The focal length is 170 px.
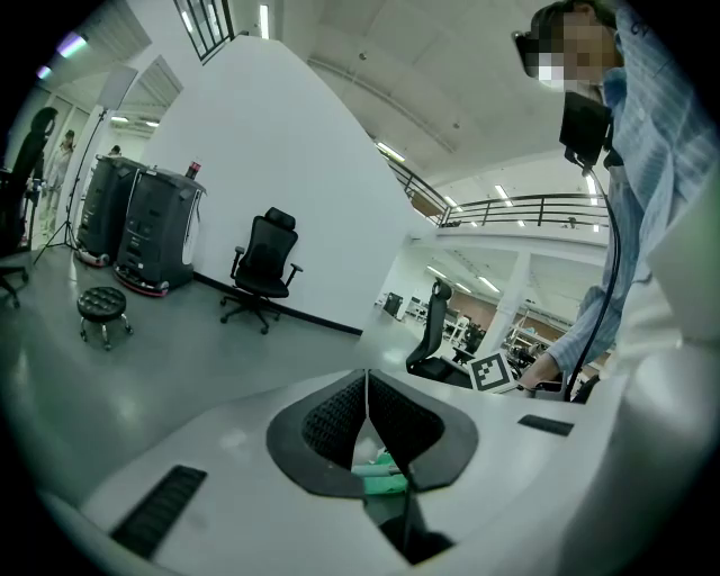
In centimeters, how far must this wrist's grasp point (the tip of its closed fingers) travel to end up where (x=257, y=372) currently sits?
132.2

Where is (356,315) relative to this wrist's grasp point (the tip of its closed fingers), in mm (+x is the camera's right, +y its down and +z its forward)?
(-110, 357, 2417)

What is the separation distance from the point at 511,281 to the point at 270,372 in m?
3.488

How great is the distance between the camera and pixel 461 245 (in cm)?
353.7

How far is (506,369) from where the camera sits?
191 mm

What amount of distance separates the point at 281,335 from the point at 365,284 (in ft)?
4.306

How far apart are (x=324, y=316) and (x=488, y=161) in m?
5.773

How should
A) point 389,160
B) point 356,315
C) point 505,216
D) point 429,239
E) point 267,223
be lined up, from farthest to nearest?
point 429,239 → point 389,160 → point 505,216 → point 356,315 → point 267,223

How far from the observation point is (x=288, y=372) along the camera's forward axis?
3.928ft

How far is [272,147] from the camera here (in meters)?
1.497

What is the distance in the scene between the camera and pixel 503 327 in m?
2.239

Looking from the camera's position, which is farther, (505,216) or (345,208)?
(505,216)

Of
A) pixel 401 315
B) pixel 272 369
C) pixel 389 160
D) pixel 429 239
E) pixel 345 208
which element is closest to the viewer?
pixel 272 369

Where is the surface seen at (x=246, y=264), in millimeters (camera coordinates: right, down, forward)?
(-1244, -253, 1609)

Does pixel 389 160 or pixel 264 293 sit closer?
pixel 264 293

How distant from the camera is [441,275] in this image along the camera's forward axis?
19.855 feet

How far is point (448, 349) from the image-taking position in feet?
15.422

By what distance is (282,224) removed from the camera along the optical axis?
1772 millimetres

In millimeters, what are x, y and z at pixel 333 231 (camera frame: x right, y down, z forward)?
(-371, -727, 2071)

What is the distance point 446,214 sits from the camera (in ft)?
14.351

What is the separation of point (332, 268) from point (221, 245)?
141.2 cm

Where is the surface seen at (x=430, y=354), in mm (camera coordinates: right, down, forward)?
(574, 567, 1334)

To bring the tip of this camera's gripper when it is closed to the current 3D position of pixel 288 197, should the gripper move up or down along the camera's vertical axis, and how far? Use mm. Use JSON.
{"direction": "up", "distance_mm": 1124}

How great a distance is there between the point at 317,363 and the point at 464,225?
4.814 meters

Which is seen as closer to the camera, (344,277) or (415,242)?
(344,277)

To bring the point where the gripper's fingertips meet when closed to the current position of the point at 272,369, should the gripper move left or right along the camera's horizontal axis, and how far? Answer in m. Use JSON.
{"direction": "left", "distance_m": 0.701}

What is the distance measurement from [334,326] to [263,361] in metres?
1.318
